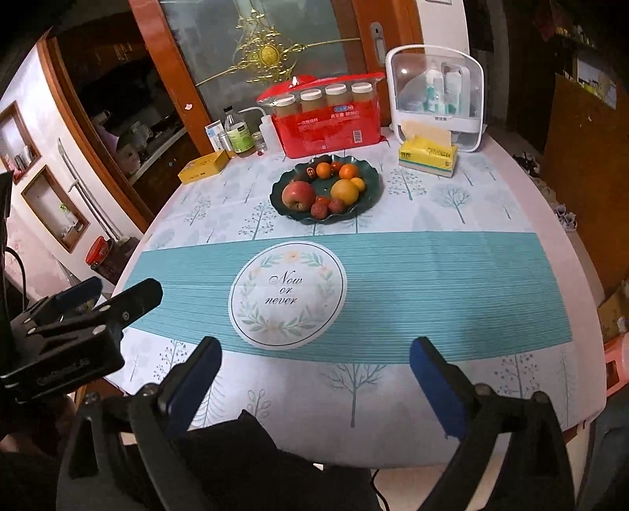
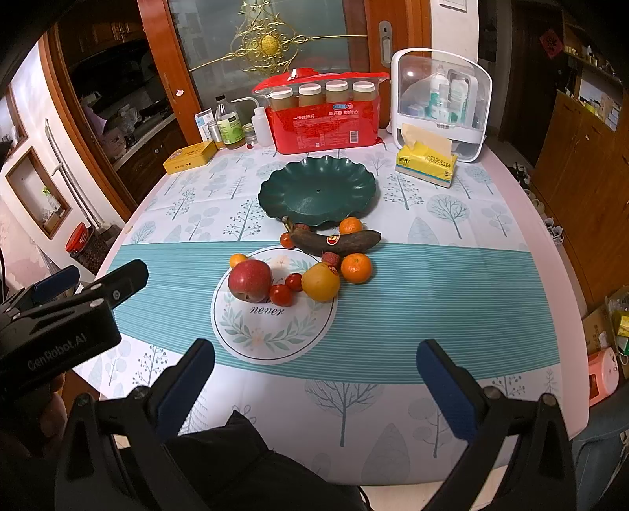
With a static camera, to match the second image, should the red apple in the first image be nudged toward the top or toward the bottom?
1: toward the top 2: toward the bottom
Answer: 2: toward the bottom
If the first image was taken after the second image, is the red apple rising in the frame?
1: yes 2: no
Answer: 1: yes
